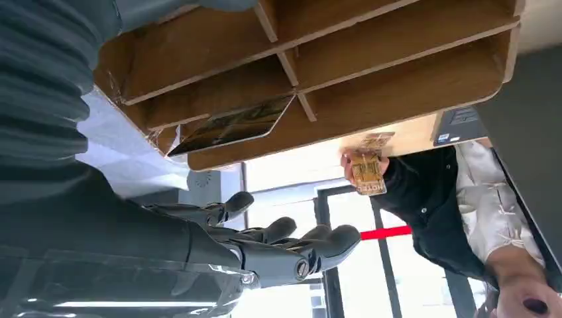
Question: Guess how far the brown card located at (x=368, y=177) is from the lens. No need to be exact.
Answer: Roughly 53 cm from the viewpoint.

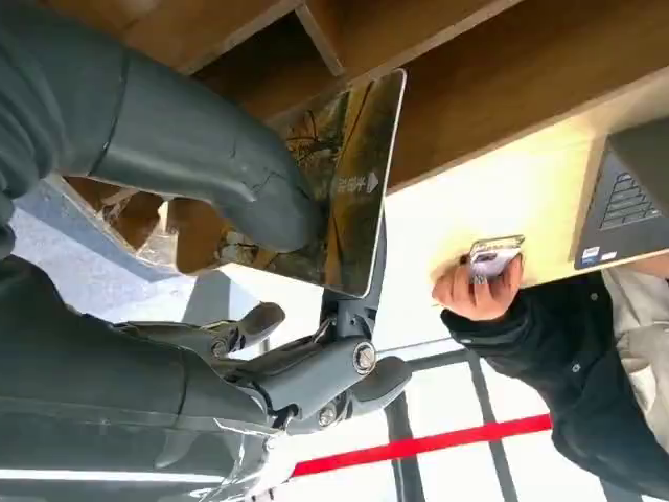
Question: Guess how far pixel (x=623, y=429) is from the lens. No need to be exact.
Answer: Roughly 68 cm from the viewpoint.

